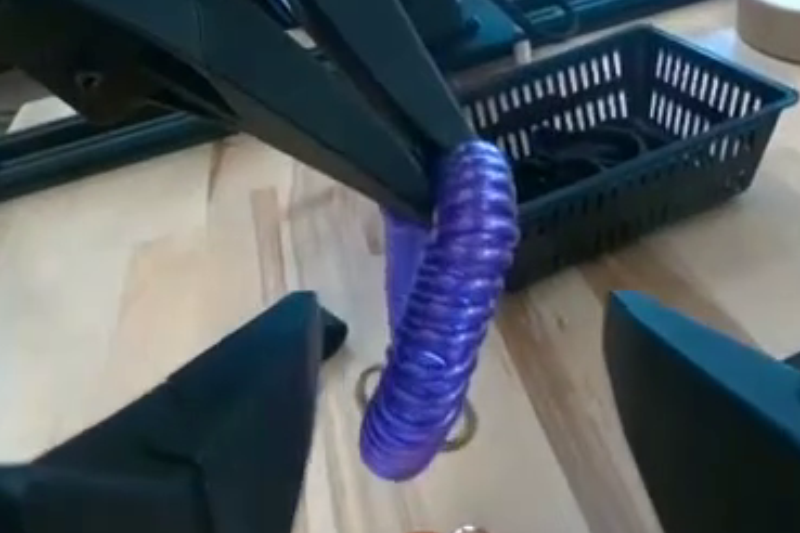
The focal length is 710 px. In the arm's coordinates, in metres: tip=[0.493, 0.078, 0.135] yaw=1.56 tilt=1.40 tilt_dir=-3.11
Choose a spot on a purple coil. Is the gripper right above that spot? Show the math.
Purple coil: at (445, 261)
Where the gripper would land: (477, 313)
Offset right in the picture ~ -0.001 m
Offset up in the picture ~ -0.014 m (as if seen from straight overhead; perspective puts the point's pixel above the landing spot)
Picture right, in the arm's axes = (cos(yaw), sin(yaw)) = (cos(1.56), sin(1.56)) = (0.011, 1.000)
Picture up, in the arm's axes = (-sin(yaw), cos(yaw)) = (-1.000, 0.011)
Move = offset right * picture right + offset up * picture up = -0.001 * (0.011, 1.000) + (-0.014) * (-1.000, 0.011) = (0.014, -0.001) m
New position = tip + move = (0.493, 0.078) + (0.014, -0.001) = (0.507, 0.077) m
Distance to move = sqrt(0.014**2 + (-0.001)**2) = 0.014 m
Lined up (within 0.02 m)? 0.014 < 0.02, so yes
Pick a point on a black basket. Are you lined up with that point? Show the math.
Black basket: at (642, 83)
Where the gripper would land: (477, 313)
Offset right in the picture ~ 0.095 m
Offset up in the picture ~ 0.278 m
Picture right, in the arm's axes = (cos(yaw), sin(yaw)) = (cos(1.56), sin(1.56)) = (0.011, 1.000)
Picture up, in the arm's axes = (-sin(yaw), cos(yaw)) = (-1.000, 0.011)
Move = offset right * picture right + offset up * picture up = 0.095 * (0.011, 1.000) + 0.278 * (-1.000, 0.011) = (-0.277, 0.098) m
New position = tip + move = (0.493, 0.078) + (-0.277, 0.098) = (0.216, 0.176) m
Distance to move = sqrt((-0.277)**2 + 0.098**2) = 0.294 m
Lined up (within 0.02 m)? 0.294 >= 0.02, so no
